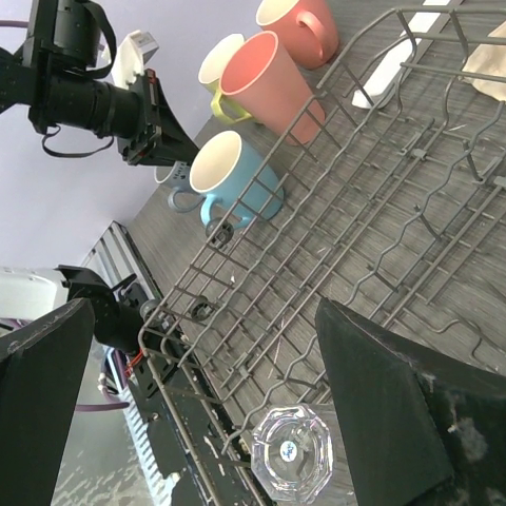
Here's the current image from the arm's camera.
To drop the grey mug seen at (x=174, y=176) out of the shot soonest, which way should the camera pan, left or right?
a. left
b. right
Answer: b
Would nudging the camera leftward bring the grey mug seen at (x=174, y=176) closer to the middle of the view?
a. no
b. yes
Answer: b
